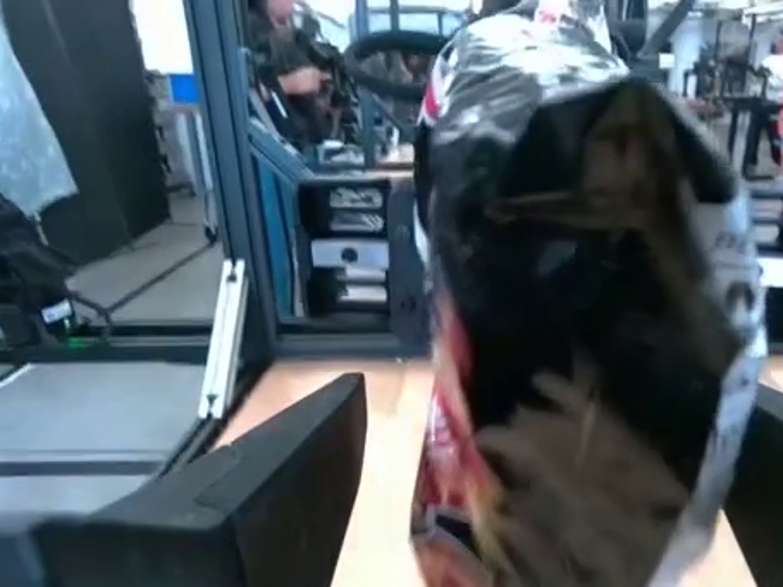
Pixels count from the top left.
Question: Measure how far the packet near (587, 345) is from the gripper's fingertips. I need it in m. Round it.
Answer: 0.04

